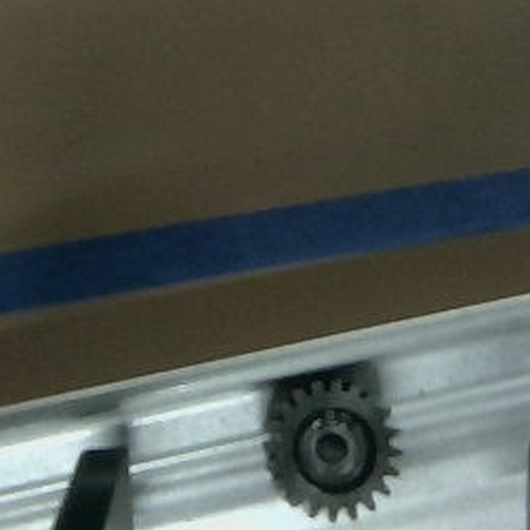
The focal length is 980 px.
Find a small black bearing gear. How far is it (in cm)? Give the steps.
Location: (331, 449)
Edge pixels: (324, 378), (339, 512)
Size in the image = √((339 - 324)² + (512 - 378)²) = 135 px
Actual size ≈ 2.0 cm
Depth = focal length · actual size / size in the image = 980 · 2.0 / 135 = 14.5 cm
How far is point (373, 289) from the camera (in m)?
0.167
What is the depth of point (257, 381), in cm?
15.8
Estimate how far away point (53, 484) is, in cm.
15.8
